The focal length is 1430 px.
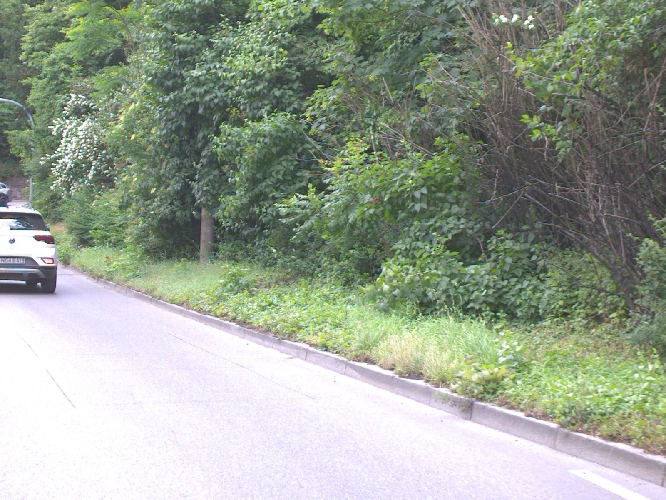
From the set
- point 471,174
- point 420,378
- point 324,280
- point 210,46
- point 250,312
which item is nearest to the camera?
point 420,378

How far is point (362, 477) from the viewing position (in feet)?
28.2

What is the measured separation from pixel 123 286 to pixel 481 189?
14.1 m

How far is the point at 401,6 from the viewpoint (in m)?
18.5

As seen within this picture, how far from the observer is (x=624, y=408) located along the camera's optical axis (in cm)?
926

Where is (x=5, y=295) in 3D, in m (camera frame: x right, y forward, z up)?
(-5.80, 25.14, -0.80)

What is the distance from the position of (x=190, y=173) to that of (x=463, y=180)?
11.6 metres

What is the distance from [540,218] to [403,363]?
321 centimetres

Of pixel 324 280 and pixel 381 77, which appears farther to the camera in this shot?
pixel 324 280

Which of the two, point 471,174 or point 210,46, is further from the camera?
point 210,46

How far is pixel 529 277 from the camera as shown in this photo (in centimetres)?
1496

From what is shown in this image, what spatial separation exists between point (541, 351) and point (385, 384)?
4.78ft

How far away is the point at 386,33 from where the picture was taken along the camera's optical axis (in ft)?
70.4

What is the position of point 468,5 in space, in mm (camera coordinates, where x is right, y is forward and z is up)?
(1747, 18494, 3143)

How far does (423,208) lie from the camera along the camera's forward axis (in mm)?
16010

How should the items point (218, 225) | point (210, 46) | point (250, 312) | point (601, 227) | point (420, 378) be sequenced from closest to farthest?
point (420, 378), point (601, 227), point (250, 312), point (210, 46), point (218, 225)

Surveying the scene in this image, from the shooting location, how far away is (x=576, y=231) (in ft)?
43.4

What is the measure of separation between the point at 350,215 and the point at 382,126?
5.79ft

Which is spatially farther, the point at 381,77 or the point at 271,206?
the point at 271,206

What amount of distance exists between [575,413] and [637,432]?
68cm

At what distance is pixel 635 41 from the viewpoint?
11.9 metres

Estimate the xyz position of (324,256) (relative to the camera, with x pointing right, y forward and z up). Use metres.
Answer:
(-0.13, 20.96, -0.09)

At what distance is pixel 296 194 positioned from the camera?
68.8ft
